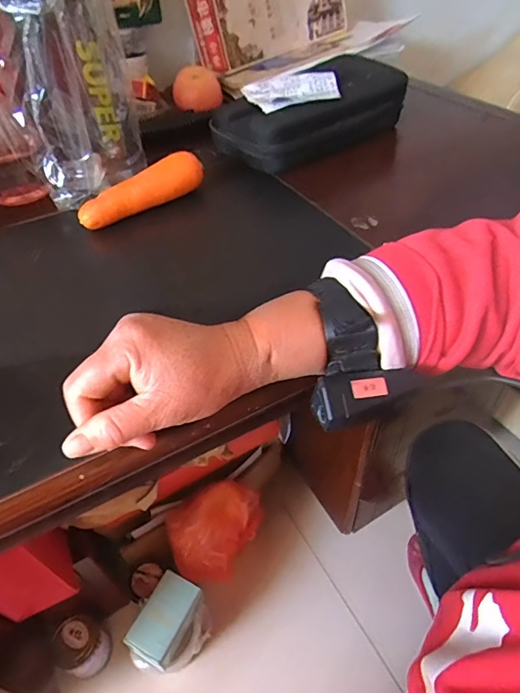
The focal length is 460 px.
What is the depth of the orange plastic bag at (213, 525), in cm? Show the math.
Opposite edges: (216, 483), (216, 582)
Physical size ≈ 18.3 cm
Size in the image = 582 − 483 = 99 px
Depth = focal length × physical size ÷ size in the image = 460 × 18.3 ÷ 99 = 85.0 cm
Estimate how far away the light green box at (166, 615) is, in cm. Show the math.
Opposite edges: (195, 585), (140, 669)
Physical size ≈ 16.8 cm
Size in the image = √((195 − 140)² + (669 − 585)²) = 100 px
Depth = focal length × physical size ÷ size in the image = 460 × 16.8 ÷ 100 = 77.3 cm
